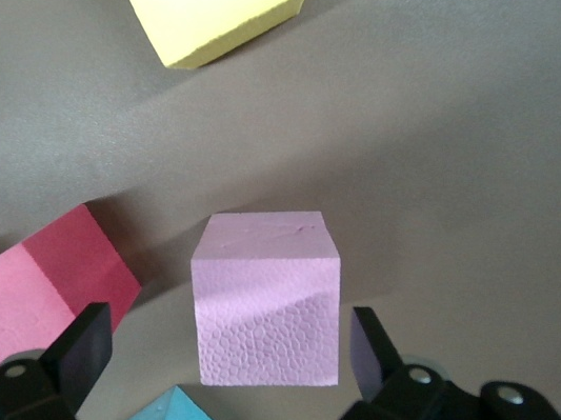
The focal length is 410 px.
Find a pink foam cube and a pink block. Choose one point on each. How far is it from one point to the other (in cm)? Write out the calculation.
Pink foam cube: pixel (12, 306), depth: about 18.0 cm
Pink block: pixel (266, 268), depth: about 16.5 cm
Offset across the image: about 11.5 cm
Depth offset = 18.0 - 16.5 = 1.5 cm
Total distance = sqrt(offset across the image^2 + depth offset^2) = sqrt(11.5^2 + 1.5^2) = 11.6 cm
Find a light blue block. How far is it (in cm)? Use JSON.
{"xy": [173, 406], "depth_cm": 24.0}
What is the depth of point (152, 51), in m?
0.209
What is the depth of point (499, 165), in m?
0.213
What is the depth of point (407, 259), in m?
0.227
